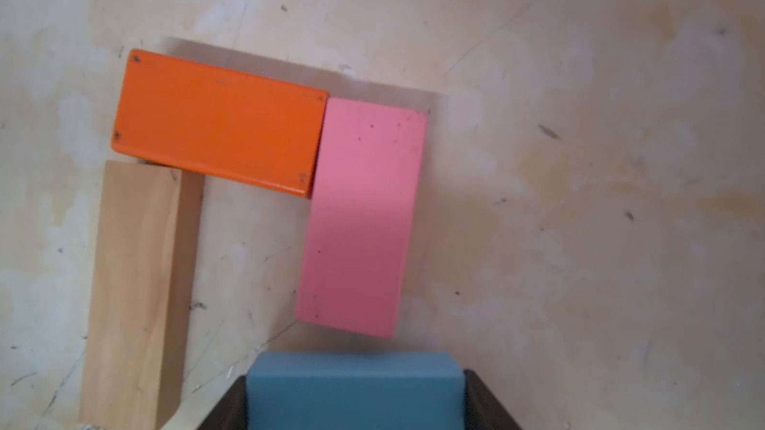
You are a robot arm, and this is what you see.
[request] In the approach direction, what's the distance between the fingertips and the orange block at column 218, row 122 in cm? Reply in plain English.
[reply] 3.2cm ahead.
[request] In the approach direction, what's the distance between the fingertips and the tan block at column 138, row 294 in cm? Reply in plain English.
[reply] 1.4cm ahead.
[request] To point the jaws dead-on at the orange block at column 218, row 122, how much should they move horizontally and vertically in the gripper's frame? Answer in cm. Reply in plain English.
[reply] It's 3.8cm to the left and 6.8cm up in the gripper's frame.
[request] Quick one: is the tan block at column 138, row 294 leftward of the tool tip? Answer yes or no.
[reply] yes
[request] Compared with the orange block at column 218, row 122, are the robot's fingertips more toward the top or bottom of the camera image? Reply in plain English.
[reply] The robot's fingertips are nearer the bottom of the camera image than the orange block at column 218, row 122.
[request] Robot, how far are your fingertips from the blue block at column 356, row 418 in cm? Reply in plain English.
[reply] approx 1.4cm
